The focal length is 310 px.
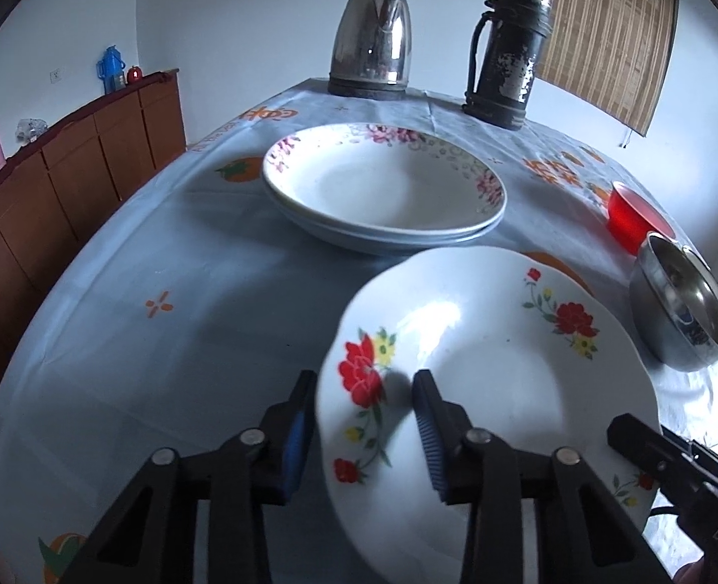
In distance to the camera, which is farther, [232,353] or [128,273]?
[128,273]

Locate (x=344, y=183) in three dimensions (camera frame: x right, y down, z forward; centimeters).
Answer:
(-1.2, -8.5, 22.9)

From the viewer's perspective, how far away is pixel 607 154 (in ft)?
4.62

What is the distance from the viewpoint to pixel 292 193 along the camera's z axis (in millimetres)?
199

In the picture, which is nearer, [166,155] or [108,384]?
[108,384]

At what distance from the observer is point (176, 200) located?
219mm

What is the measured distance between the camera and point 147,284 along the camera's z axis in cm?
15.7

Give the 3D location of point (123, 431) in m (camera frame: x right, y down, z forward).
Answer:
(-0.110, 0.063, 0.099)

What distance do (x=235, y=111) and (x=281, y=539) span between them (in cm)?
234.8

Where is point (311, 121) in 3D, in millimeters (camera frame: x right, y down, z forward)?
(-64, -229, 361)

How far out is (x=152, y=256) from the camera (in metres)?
0.17

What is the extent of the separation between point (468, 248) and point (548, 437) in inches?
4.19

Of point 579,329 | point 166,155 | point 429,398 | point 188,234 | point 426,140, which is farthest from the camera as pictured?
point 166,155

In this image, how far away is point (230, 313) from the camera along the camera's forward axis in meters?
0.15

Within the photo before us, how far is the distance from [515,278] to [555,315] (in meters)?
0.03

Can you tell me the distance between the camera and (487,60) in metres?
0.42

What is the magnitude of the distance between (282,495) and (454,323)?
0.11 metres

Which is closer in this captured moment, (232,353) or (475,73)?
(232,353)

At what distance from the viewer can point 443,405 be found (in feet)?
0.30

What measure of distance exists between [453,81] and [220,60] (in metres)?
1.52

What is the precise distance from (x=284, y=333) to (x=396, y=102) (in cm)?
51.6

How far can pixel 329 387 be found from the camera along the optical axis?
0.10m

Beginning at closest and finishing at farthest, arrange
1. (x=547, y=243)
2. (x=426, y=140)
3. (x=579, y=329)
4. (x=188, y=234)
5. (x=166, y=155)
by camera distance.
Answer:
(x=579, y=329) → (x=188, y=234) → (x=547, y=243) → (x=426, y=140) → (x=166, y=155)
